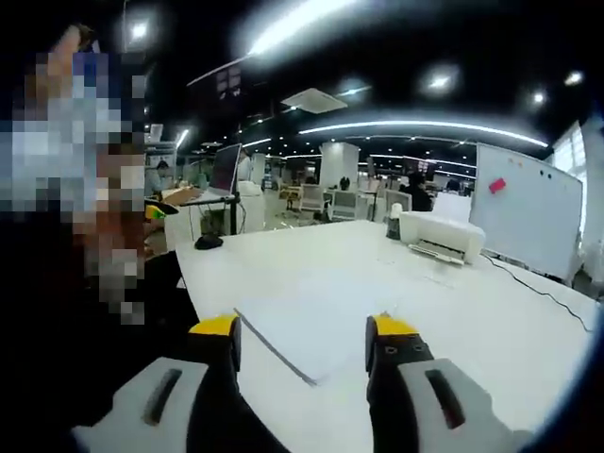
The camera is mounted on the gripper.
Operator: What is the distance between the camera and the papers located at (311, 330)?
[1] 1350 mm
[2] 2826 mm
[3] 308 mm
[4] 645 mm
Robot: 3
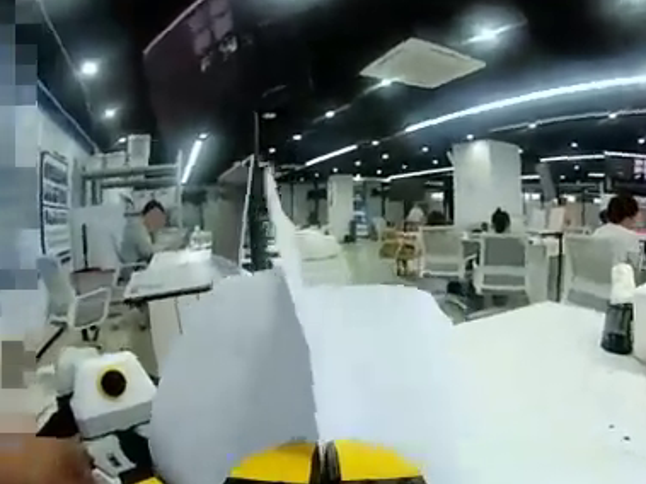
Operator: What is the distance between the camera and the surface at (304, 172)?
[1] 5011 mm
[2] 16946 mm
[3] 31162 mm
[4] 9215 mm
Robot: 1
